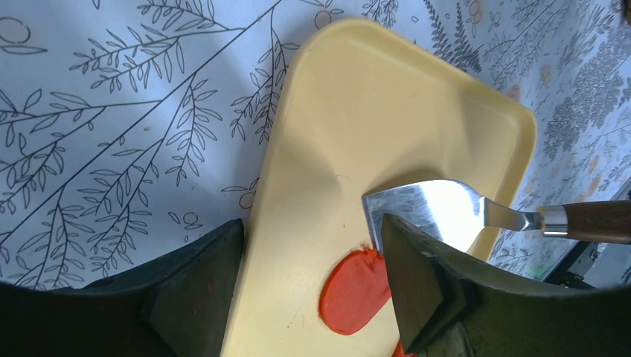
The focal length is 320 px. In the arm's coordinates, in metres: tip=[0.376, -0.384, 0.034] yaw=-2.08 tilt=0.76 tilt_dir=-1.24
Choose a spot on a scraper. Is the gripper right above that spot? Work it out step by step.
Scraper: pixel (439, 204)
Spot straight below the gripper: (295, 209)
Gap right in the picture ≈ 0.091 m
Gap up in the picture ≈ -0.012 m
Picture right, in the arm's axes = (cos(yaw), sin(yaw)) = (cos(-2.08), sin(-2.08)) = (-0.487, -0.873)
Picture up, in the arm's axes = (-sin(yaw), cos(yaw)) = (0.873, -0.487)
Move = gap right × picture right + gap up × picture up = 0.091 × (-0.487, -0.873) + (-0.012) × (0.873, -0.487) = (-0.055, -0.074) m
Target = tip + move = (0.376, -0.384) + (-0.055, -0.074) = (0.321, -0.458) m
Length of the move = √((-0.055)² + (-0.074)²) = 0.092 m
Lined up (within 0.02 m)? 0.092 ≥ 0.02, so no
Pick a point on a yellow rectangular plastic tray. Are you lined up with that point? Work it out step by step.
Yellow rectangular plastic tray: pixel (391, 122)
Spot straight below the gripper: (295, 209)
Gap right in the picture ≈ 0.058 m
Gap up in the picture ≈ 0.040 m
Picture right, in the arm's axes = (cos(yaw), sin(yaw)) = (cos(-2.08), sin(-2.08)) = (-0.487, -0.873)
Picture up, in the arm's axes = (-sin(yaw), cos(yaw)) = (0.873, -0.487)
Move = gap right × picture right + gap up × picture up = 0.058 × (-0.487, -0.873) + 0.040 × (0.873, -0.487) = (0.007, -0.070) m
Target = tip + move = (0.376, -0.384) + (0.007, -0.070) = (0.383, -0.454) m
Length of the move = √(0.007² + (-0.070)²) = 0.070 m
Lined up (within 0.02 m)? 0.070 ≥ 0.02, so no
